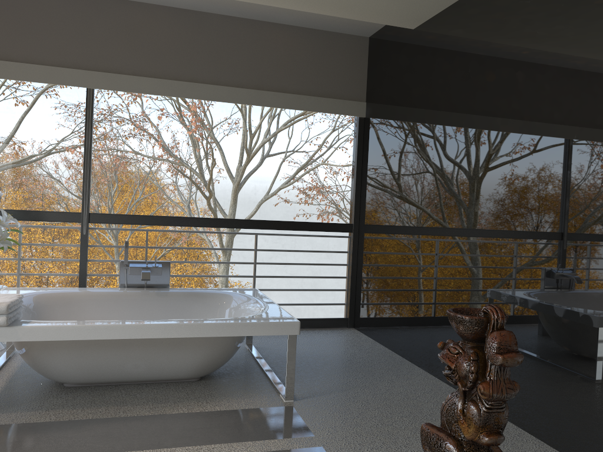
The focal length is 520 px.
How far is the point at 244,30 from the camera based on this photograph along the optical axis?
4.98 metres

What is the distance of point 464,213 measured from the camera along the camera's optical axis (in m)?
3.63

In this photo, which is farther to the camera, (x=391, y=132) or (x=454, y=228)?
(x=391, y=132)

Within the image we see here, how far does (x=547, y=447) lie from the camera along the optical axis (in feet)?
9.12

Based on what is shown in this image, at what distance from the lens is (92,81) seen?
459cm

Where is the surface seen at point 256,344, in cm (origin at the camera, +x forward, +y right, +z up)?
(460, -40, -109)

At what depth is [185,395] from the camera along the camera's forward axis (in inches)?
129

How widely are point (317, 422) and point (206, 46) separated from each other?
351 cm

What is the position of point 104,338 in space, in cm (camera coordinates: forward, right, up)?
(293, -110, -66)

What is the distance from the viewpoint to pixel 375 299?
195 inches

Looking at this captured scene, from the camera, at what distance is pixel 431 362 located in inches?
156

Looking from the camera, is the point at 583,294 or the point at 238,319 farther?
the point at 238,319

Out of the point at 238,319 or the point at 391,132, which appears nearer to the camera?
the point at 238,319

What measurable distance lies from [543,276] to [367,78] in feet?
10.2

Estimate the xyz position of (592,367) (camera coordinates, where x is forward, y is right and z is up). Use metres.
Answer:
(2.56, 1.42, -0.72)

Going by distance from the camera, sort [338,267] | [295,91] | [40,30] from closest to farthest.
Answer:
[40,30]
[295,91]
[338,267]

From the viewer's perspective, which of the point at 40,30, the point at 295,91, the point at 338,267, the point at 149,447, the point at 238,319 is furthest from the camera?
the point at 338,267

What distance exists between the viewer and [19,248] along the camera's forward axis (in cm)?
759

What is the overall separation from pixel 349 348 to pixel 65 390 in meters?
2.33

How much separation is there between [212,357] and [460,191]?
2045mm

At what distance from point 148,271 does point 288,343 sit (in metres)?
1.46

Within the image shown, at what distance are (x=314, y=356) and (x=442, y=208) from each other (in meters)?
1.59

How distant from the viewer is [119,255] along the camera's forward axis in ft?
112
